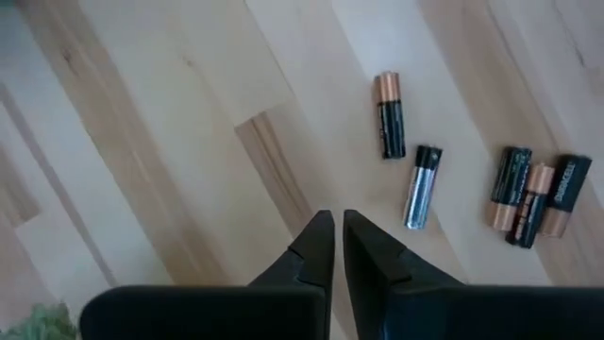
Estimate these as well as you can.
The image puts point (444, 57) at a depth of 7.0 inches.
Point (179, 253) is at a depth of 8.0 inches.
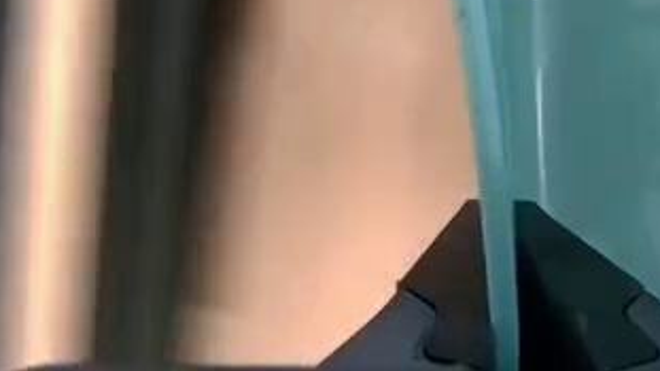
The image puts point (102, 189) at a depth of 5.9 inches.
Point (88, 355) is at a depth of 6.3 inches.
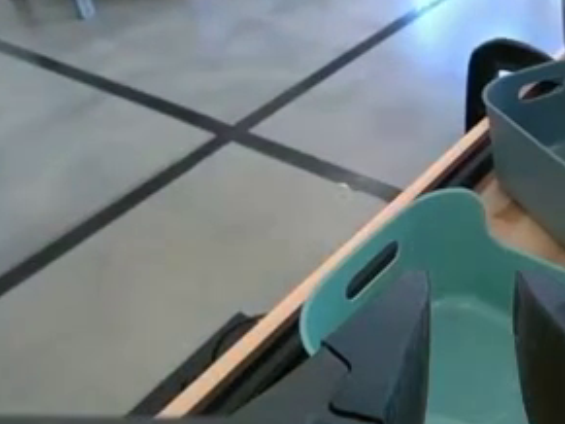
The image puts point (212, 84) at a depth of 99.5 inches.
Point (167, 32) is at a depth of 117.5 inches.
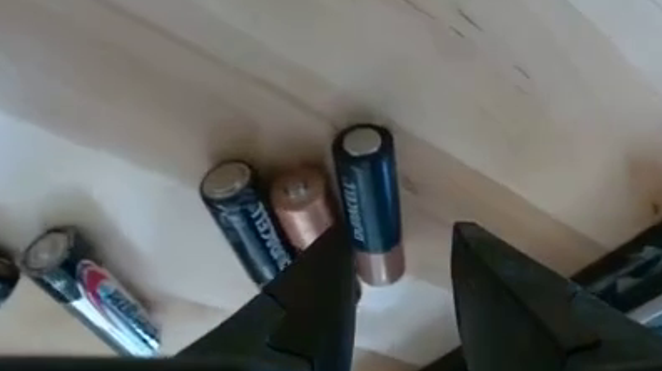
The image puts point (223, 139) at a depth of 4.8 inches.
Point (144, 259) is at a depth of 5.9 inches.
